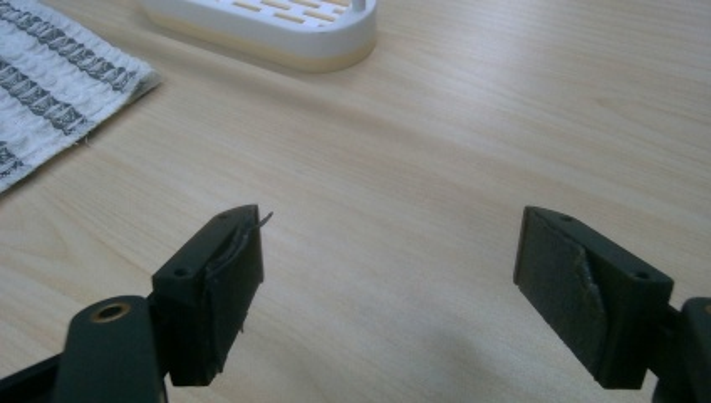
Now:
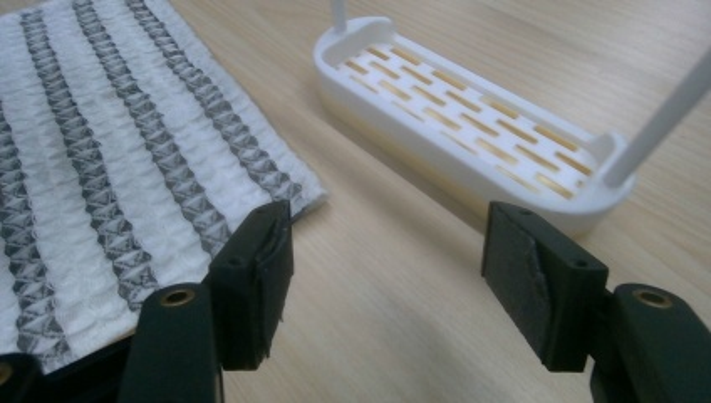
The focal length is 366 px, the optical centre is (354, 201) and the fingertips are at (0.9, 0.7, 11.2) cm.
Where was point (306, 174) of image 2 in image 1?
[140, 64]
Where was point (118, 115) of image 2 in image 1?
out of view
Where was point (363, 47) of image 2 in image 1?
out of view
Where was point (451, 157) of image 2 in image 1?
[239, 17]
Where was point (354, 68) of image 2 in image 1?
out of view
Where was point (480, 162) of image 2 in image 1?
[261, 15]
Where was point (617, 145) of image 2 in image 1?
out of view
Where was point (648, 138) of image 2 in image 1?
out of view
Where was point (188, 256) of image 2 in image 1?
[42, 135]
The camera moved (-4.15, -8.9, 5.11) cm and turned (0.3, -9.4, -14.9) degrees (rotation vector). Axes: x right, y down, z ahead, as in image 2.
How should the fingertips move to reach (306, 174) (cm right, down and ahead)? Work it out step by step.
Same point in image 1: (140, 64)
Lens distortion: small
Corrected for the turn = (140, 64) rotated by (-0.3, 9.4, 14.9) degrees = (252, 36)
Shift in y = 36 - 174 = -138 px
Pixels from centre = 36 - 201 = -165 px
Depth = (focal length * move down - pixels from centre * move ahead) / shift = (366 * (-8.9) - (-165) * 5.11) / (-138) = (-3257.4 - (-843.15)) / (-138) = -2414.25 / (-138) = 17.5 cm
Right of the camera = (x - centre x) * depth / focal length = (306 - 354) * 17.5 / 366 = -2.3 cm
Down from the camera = (y - centre y) * depth / focal length = (174 - 201) * 17.5 / 366 = -1.3 cm
From the fingertips = (right, down, depth) - fingertips = (-2.3, -1.3, 17.5) - (0.9, 0.7, 11.2) = (-3.2, -2.0, 6.3) cm
Between the fingers? no
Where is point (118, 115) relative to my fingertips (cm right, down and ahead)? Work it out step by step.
Same point in image 1: out of view, so can't triangulate
Depth by eye ≈ 19.7 cm
Right of the camera ≈ -12.9 cm
Down from the camera ≈ -4.7 cm
From the fingertips = (right, down, depth) - fingertips = (-12.9, -4.7, 19.7) - (0.9, 0.7, 11.2) = (-13.8, -5.4, 8.5) cm
Between the fingers? no
